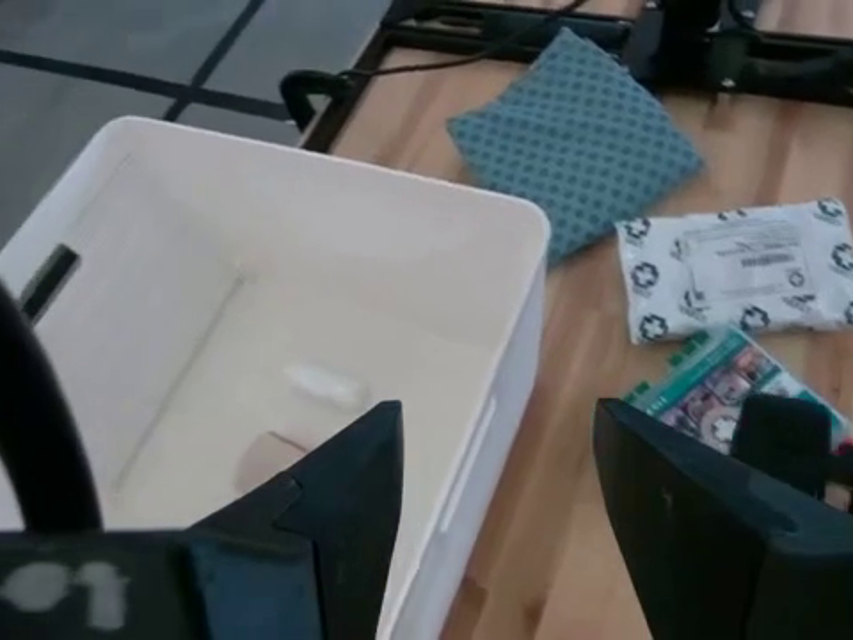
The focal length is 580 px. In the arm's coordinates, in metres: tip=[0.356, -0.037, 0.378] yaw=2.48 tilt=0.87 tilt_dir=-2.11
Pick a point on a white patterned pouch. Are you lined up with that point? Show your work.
White patterned pouch: pixel (740, 267)
Going straight down, the gripper lands at: (539, 593)
Error right in the picture ≈ 0.186 m
Error up in the picture ≈ 0.244 m
Picture right, in the arm's axes = (cos(yaw), sin(yaw)) = (cos(2.48), sin(2.48)) = (-0.789, 0.614)
Picture up, in the arm's axes = (-sin(yaw), cos(yaw)) = (-0.614, -0.789)
Move = error right × picture right + error up × picture up = 0.186 × (-0.789, 0.614) + 0.244 × (-0.614, -0.789) = (-0.297, -0.078) m
Target = tip + move = (0.356, -0.037) + (-0.297, -0.078) = (0.059, -0.115) m
Distance to move = √((-0.297)² + (-0.078)²) = 0.307 m
Lined up (within 0.02 m)? 0.307 ≥ 0.02, so no
